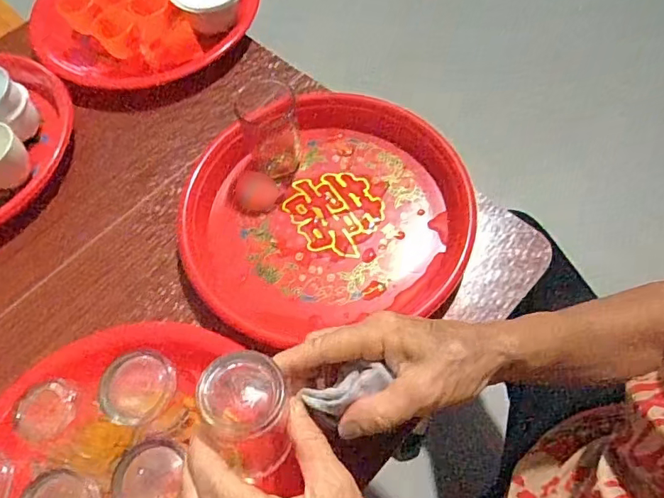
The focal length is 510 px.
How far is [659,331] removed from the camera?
35.6cm

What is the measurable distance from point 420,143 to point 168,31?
29.7cm

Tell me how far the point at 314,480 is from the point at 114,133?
418mm

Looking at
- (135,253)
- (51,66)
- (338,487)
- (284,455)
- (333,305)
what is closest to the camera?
(338,487)

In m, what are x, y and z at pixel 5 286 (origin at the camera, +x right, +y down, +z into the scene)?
(-0.295, 0.034, 0.458)

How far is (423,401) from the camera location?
0.28 m

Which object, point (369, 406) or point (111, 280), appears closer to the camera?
point (369, 406)

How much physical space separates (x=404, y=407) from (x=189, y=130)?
37.5 cm

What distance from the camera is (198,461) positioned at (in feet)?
0.88

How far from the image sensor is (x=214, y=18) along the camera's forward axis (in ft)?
1.82

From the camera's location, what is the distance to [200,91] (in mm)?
557

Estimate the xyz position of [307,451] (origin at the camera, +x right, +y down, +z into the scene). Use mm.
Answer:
(-14, 115, 286)

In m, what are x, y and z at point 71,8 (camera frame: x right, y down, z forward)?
(-0.272, -0.250, 0.528)

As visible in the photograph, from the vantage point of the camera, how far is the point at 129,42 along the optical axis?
21.01 inches

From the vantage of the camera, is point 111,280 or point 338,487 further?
point 111,280

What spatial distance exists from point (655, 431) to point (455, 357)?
0.392 ft

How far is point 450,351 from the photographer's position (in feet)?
0.97

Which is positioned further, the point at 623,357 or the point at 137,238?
the point at 137,238

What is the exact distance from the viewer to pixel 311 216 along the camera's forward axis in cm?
47.1

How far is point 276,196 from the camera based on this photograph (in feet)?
1.60

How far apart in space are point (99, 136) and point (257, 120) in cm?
17.0

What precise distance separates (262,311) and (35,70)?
38.4 centimetres

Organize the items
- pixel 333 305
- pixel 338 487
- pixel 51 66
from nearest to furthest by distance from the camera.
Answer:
1. pixel 338 487
2. pixel 333 305
3. pixel 51 66
